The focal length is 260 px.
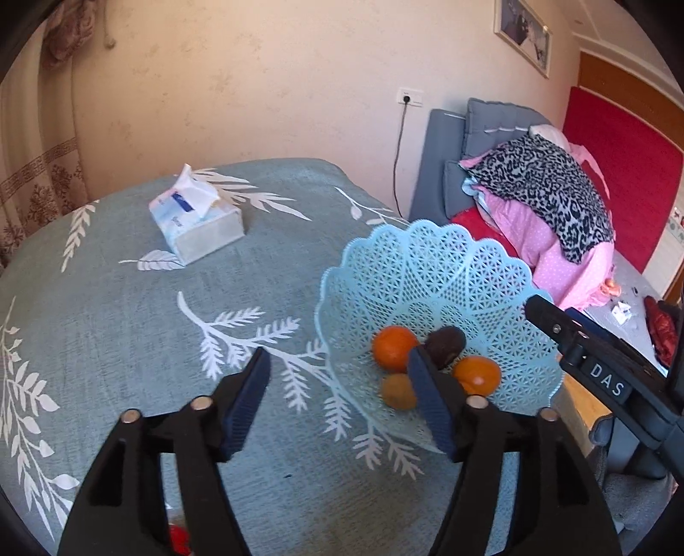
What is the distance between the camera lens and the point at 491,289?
242 millimetres

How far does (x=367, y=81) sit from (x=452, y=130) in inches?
22.60

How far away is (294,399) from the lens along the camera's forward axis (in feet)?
0.602

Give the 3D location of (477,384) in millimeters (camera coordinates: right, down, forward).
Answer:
(104, 77, 167)

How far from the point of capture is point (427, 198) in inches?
57.22

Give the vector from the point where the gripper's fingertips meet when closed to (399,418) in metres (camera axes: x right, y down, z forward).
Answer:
(0.040, 0.054, 0.022)

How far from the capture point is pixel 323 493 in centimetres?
13.2

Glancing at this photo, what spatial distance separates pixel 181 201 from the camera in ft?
0.908

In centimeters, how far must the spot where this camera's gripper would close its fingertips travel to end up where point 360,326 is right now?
9.4

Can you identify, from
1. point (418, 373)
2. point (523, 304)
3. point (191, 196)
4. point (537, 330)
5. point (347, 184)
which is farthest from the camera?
point (347, 184)

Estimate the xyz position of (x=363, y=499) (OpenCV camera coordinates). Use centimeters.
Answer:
(1.6, 14.5, 13.1)

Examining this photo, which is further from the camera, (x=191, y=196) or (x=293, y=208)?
(x=293, y=208)

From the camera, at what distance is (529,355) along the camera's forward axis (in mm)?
185

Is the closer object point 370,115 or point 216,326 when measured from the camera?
point 216,326

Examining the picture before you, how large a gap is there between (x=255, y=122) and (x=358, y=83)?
0.502 meters

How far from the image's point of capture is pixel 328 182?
17.53 inches

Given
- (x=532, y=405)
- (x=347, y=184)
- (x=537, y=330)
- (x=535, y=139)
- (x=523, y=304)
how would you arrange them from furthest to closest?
(x=535, y=139), (x=347, y=184), (x=523, y=304), (x=537, y=330), (x=532, y=405)

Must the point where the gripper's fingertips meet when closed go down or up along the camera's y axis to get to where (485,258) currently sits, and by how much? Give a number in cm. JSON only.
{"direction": "up", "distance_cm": 6.0}

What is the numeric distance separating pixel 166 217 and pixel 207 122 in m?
0.803

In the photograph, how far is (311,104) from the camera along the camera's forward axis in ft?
3.055

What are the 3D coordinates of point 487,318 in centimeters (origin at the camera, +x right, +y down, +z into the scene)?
(15.3, 3.7, 23.8)

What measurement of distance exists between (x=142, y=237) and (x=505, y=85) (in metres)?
2.266

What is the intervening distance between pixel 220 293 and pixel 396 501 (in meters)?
0.240

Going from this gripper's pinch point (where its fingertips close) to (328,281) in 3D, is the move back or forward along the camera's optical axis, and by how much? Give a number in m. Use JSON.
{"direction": "forward", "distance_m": 0.075}

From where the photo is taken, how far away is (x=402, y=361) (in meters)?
0.183

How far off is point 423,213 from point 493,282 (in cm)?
139.4
